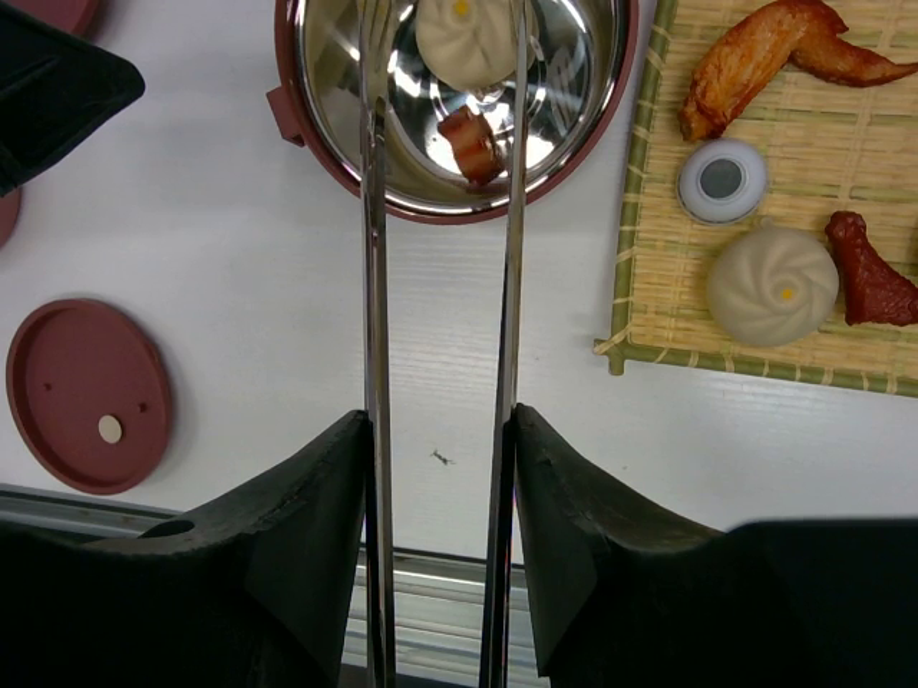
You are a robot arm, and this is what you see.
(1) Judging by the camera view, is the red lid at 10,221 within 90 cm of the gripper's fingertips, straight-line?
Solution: yes
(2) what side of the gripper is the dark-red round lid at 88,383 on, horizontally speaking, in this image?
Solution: left
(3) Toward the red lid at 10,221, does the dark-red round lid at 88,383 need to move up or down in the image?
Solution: up
